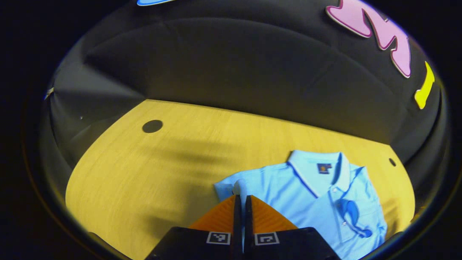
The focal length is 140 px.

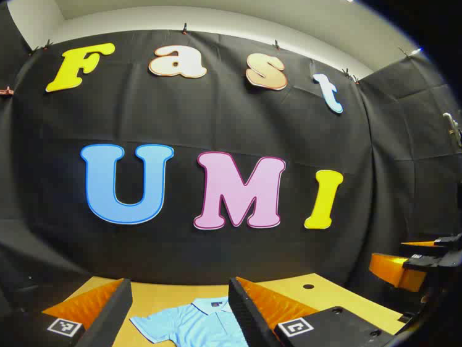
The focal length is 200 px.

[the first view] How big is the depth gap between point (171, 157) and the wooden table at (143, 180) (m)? 0.05 m
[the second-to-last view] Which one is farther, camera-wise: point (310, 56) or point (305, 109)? point (305, 109)
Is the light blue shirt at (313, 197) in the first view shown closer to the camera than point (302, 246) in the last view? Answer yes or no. yes
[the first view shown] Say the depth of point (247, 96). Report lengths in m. 0.30 m
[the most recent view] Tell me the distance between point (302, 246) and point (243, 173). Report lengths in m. 0.45 m
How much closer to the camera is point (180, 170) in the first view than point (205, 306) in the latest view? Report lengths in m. 0.32 m
